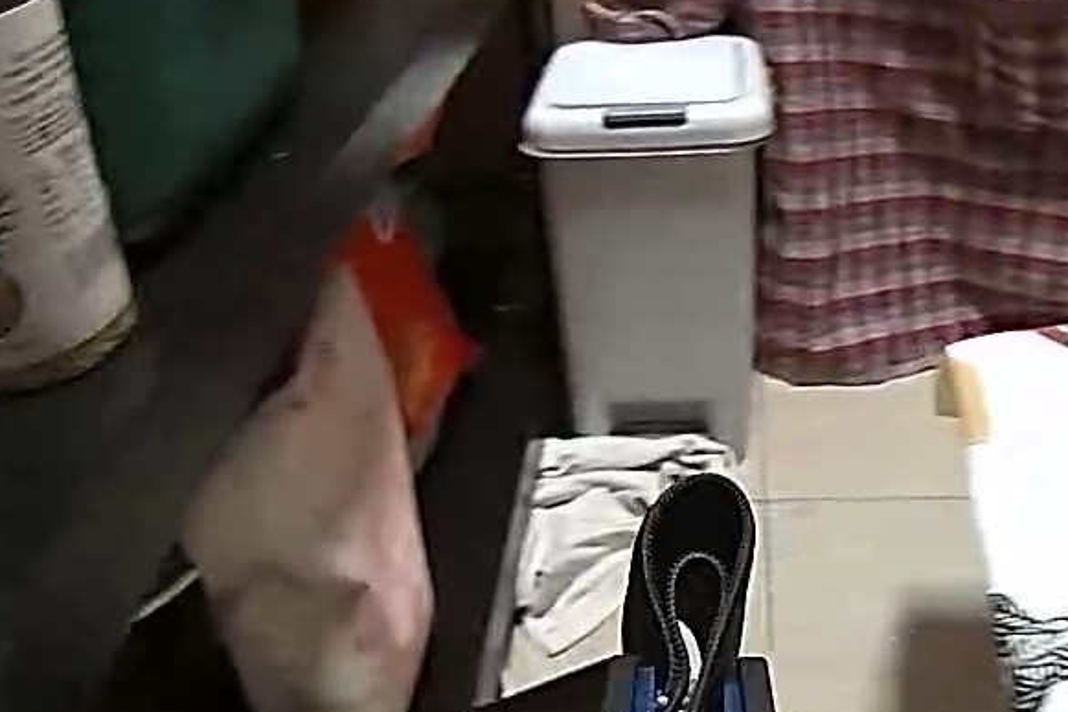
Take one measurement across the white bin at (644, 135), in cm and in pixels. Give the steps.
Physical size ≈ 16.5 cm
Edge pixels: (551, 228), (752, 244)
Size in pixels = √((752 - 551)² + (244 - 228)²) = 202 px
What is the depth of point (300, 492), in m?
0.534
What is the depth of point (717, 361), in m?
1.002
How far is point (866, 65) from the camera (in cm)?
105.1
